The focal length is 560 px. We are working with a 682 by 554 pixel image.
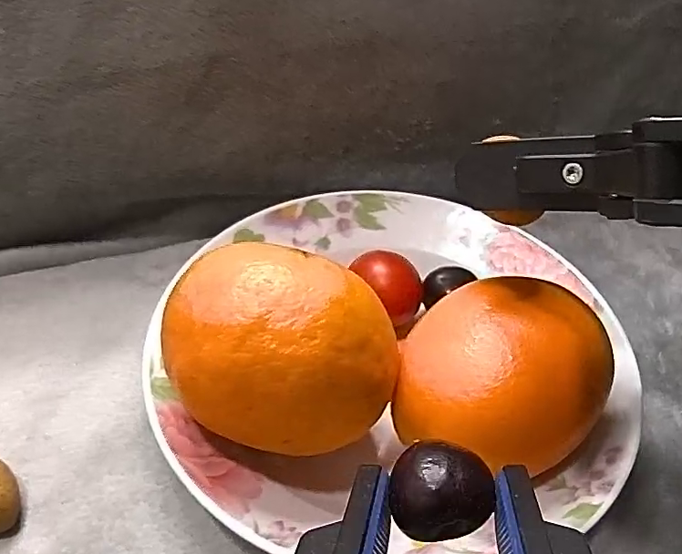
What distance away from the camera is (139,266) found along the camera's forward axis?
0.259 m

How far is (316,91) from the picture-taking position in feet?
0.802

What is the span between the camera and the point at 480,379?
147mm

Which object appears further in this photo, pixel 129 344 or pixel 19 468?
pixel 129 344

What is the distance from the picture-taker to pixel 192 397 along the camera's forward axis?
0.481 ft

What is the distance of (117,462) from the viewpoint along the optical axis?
0.181m

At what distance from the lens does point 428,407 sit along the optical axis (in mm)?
153

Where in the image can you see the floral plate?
[623,370]

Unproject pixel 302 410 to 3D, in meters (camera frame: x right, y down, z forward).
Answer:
(-0.010, 0.034, 0.141)

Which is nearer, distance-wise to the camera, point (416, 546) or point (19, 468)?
point (416, 546)

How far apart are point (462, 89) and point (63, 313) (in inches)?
8.53

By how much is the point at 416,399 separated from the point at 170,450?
7.4 centimetres

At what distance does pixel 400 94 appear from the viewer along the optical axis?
0.845ft

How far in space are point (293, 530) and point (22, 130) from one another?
201mm

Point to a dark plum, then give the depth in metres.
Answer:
[440, 490], 0.107 metres

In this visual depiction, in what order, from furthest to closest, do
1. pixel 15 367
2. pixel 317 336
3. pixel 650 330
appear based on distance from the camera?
pixel 650 330 > pixel 15 367 > pixel 317 336

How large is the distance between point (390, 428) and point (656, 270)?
0.640 ft

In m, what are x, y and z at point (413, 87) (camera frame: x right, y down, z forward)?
(0.032, -0.091, 0.257)

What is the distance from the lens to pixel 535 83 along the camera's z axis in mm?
272
